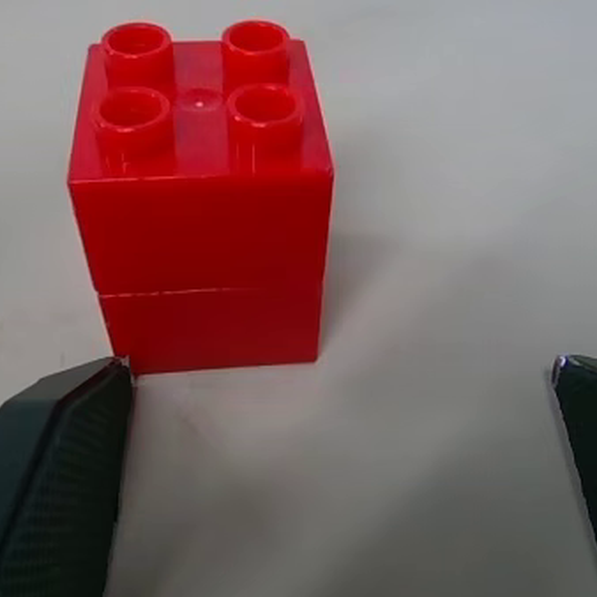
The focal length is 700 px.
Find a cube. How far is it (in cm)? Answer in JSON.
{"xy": [204, 204], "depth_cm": 8.4}
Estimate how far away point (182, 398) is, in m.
0.103
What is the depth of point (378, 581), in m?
0.086
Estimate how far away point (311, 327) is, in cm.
10.0
